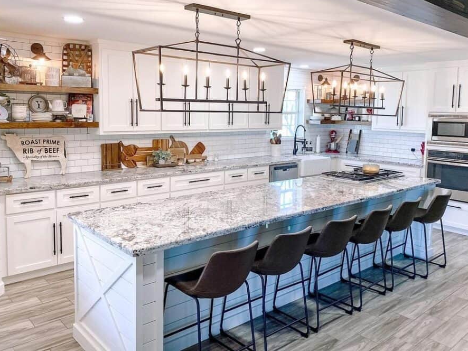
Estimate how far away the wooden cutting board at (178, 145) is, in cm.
527.0
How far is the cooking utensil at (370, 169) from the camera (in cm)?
440.6
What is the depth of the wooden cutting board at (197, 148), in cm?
552.3
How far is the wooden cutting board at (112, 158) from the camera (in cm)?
471.5
